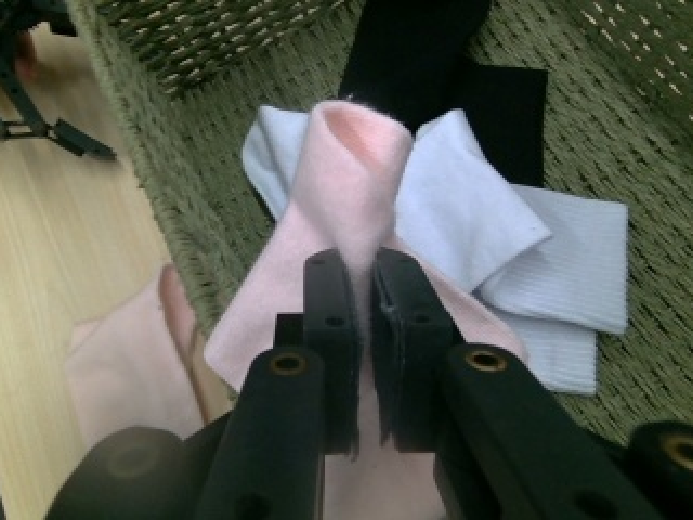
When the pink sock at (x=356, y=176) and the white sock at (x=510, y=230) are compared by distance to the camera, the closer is the pink sock.
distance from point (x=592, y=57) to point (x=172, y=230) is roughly 10.3 inches
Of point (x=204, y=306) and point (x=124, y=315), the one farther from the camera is point (x=124, y=315).
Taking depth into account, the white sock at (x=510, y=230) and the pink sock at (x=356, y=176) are 5.6 inches apart.
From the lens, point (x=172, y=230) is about 6.4 inches away.
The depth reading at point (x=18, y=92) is 10.7 inches.
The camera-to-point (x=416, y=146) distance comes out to 9.9 inches.
